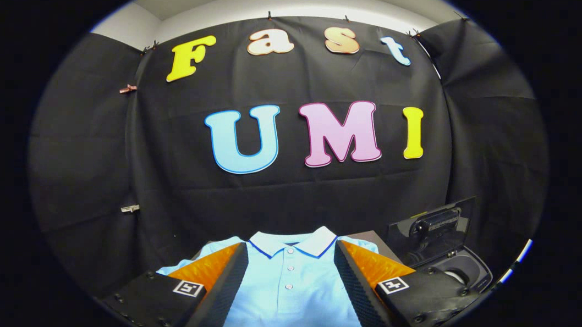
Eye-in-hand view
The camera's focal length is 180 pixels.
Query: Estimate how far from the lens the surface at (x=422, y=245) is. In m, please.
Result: The camera is 0.336 m from the surface at (x=422, y=245).
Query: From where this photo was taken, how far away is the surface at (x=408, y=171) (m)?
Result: 0.787 m, roughly.
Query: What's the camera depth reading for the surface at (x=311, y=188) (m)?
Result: Close to 0.772 m.
